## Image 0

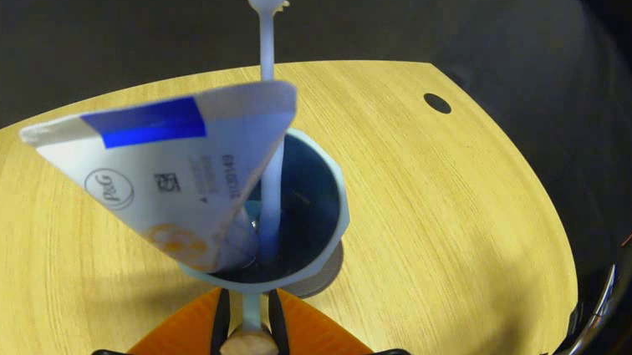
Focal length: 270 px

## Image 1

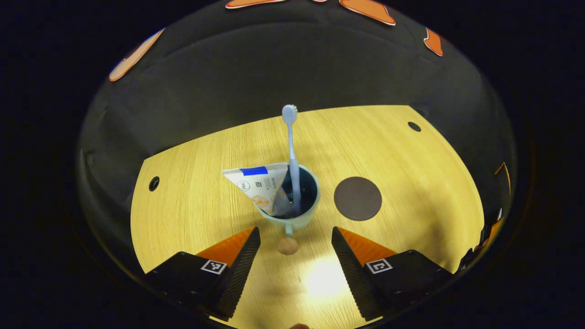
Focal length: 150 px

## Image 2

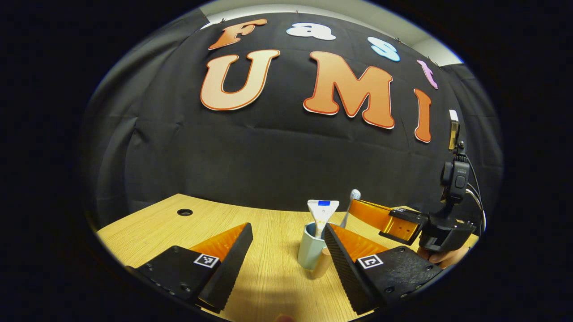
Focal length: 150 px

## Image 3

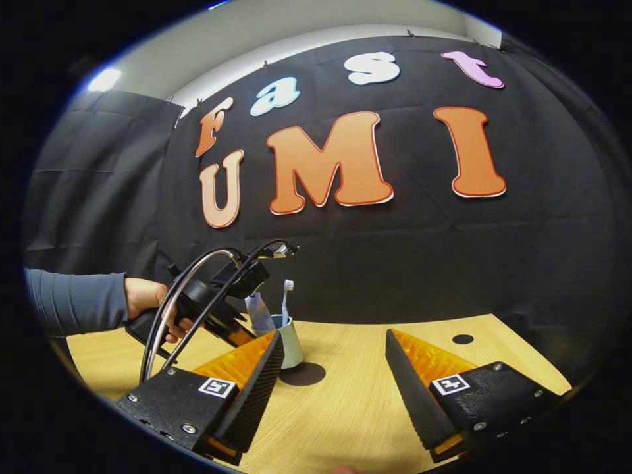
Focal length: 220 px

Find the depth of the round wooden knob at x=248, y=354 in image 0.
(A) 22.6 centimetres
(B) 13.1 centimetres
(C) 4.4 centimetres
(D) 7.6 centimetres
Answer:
D
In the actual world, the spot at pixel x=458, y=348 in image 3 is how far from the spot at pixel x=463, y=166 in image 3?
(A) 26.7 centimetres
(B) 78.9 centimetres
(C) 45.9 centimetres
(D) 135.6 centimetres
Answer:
C
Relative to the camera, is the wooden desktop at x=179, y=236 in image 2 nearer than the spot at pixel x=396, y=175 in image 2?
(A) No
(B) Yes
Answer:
B
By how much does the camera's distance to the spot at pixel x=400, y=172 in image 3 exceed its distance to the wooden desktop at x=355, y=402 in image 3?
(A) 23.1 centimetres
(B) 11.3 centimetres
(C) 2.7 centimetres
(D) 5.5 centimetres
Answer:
A
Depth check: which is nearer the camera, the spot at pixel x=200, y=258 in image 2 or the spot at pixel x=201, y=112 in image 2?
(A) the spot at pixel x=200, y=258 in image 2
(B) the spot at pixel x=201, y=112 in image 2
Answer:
A
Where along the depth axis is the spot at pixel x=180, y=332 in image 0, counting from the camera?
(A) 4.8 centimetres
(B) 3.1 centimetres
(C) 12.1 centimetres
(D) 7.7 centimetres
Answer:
D
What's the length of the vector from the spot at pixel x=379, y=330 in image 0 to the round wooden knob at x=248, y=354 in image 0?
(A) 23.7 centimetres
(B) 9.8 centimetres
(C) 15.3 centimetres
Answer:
A
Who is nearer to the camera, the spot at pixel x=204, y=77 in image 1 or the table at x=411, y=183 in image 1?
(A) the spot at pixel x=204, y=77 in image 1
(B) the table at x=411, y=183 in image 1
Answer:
A
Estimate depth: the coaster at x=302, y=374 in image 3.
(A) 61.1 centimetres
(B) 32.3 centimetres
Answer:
B
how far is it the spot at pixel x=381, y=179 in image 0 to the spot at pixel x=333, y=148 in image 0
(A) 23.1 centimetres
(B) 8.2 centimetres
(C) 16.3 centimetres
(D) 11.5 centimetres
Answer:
B
